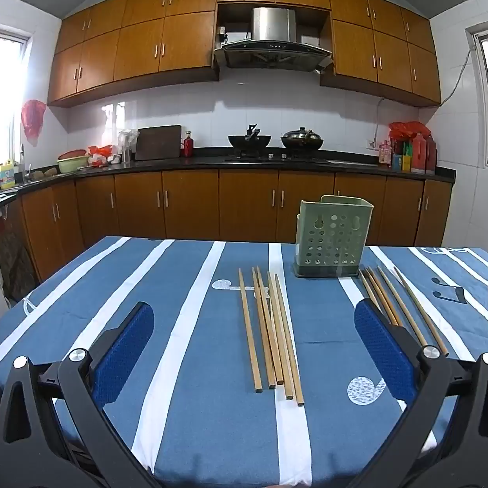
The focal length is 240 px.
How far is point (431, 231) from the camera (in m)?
1.665
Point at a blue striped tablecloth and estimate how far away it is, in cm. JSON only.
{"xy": [160, 331], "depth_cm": 28.4}
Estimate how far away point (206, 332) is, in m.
0.293
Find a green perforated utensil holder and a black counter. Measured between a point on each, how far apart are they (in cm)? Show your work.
Green perforated utensil holder: pixel (330, 242), depth ≈ 41.8 cm
Black counter: pixel (216, 162), depth ≈ 150.7 cm
Gap in the image plane ≈ 60.6 cm
Depth gap = 150.7 - 41.8 = 108.9 cm
Distance = √(gap in the image plane² + depth gap²) = √(60.6² + 108.9²) = 124.6 cm
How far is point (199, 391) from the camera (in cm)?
20.4
